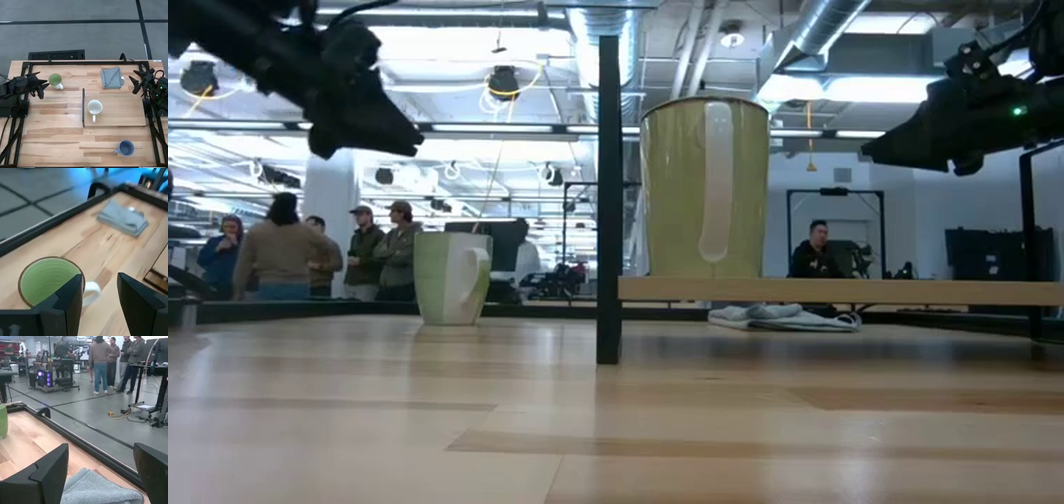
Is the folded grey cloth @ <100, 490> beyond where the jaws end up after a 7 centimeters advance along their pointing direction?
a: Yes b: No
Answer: a
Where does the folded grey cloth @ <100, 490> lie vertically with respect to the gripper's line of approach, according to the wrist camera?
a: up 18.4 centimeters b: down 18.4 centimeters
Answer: b
